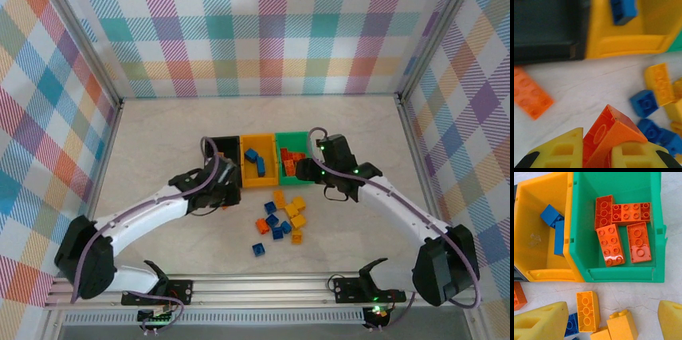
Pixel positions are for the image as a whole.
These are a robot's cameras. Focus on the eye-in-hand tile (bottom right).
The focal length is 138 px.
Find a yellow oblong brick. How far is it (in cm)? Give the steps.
Position in the image: (587, 310)
Edge pixels: (586, 291), (589, 332)
Span in the image = sqrt((589 - 586)**2 + (332 - 291)**2) = 41 px
Actual span ~ 6.4 cm
Distance from the camera = focal length * actual span / span in the image = 138 * 6.4 / 41 = 21.5 cm
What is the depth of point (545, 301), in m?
0.285
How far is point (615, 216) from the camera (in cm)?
22.6
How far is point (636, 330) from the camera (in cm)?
21.1
